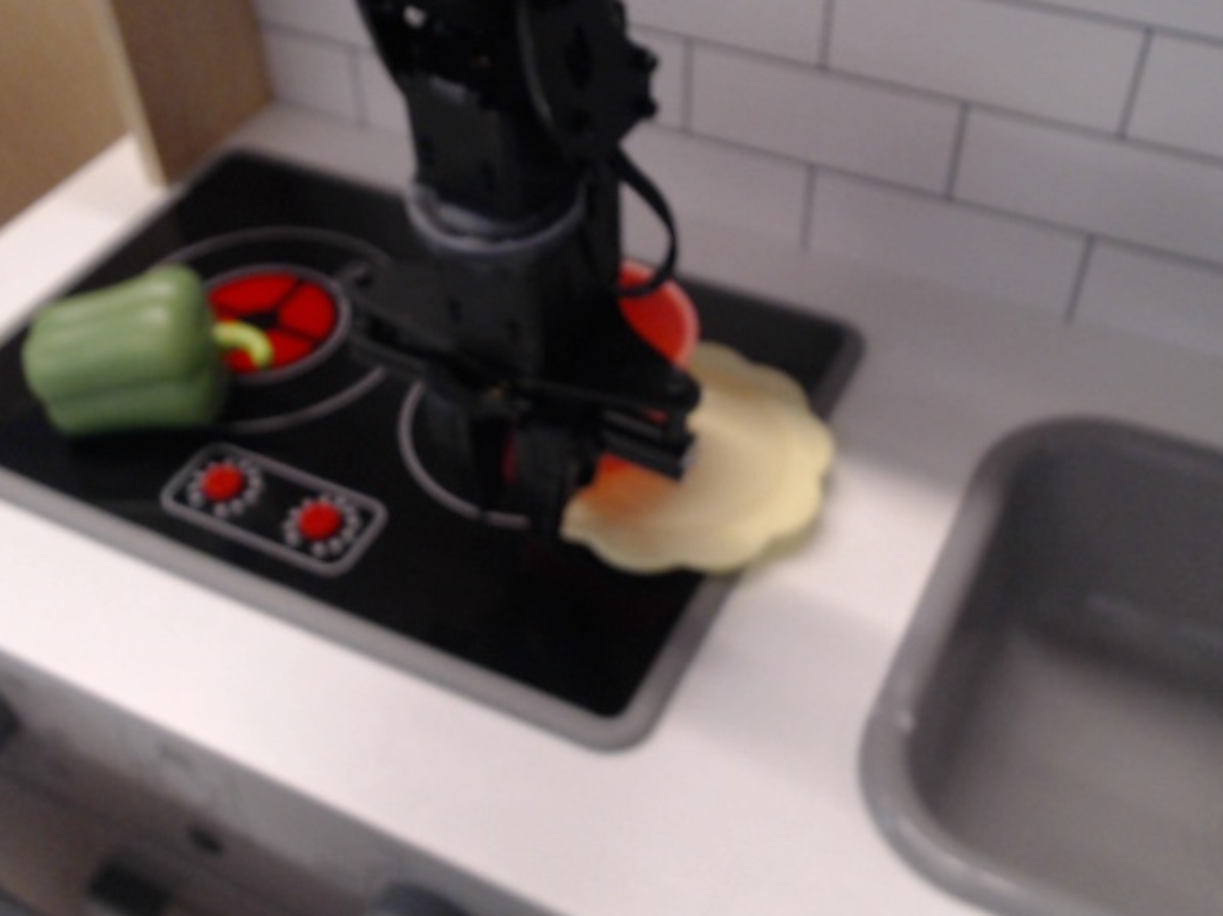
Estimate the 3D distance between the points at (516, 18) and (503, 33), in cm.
0.4
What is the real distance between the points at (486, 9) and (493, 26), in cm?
0.5
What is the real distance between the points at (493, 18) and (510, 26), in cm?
0.5
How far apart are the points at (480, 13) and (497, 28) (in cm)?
0.7
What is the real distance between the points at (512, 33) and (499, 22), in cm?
0.5
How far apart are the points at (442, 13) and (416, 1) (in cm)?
0.8
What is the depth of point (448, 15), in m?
0.220
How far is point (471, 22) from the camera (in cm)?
22.6
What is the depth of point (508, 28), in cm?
23.7
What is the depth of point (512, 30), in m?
0.238
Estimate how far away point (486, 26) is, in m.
0.231
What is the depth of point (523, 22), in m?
0.239
